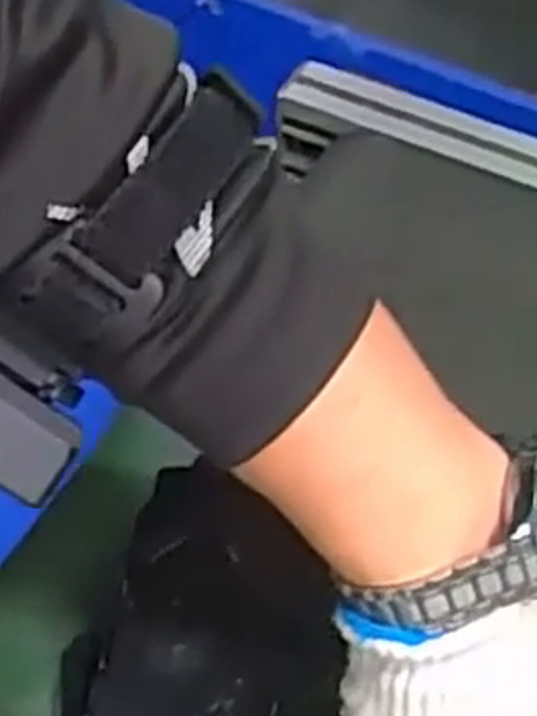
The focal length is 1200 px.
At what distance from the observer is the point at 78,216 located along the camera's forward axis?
29.8 centimetres

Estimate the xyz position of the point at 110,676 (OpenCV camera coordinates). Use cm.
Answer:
(-6.2, 12.5, 46.0)

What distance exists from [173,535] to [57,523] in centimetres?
11.6

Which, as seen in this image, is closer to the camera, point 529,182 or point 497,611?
point 497,611

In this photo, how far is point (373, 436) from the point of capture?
329 mm

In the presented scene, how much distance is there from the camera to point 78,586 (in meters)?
0.55

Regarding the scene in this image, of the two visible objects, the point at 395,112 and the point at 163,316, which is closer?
the point at 163,316

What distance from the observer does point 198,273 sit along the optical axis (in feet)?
1.01

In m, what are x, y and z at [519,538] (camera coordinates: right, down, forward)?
(0.071, 0.051, 0.333)

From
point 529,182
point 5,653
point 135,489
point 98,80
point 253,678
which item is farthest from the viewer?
point 529,182

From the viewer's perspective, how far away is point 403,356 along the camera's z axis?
34.3cm

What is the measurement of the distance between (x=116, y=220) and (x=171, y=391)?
49 mm

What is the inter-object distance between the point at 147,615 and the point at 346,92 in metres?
0.43

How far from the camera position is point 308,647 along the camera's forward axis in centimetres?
44.4

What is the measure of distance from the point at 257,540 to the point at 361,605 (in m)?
0.14

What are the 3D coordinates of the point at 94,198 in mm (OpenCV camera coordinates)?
(-42, -38, 298)

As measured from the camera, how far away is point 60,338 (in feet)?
1.03

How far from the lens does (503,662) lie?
34.3 cm

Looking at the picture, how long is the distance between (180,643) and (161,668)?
1.2 cm

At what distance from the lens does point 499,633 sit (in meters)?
0.34

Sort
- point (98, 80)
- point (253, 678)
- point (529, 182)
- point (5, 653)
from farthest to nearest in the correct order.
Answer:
point (529, 182) → point (5, 653) → point (253, 678) → point (98, 80)

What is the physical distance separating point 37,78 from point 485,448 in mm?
160

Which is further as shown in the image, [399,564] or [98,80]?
[399,564]
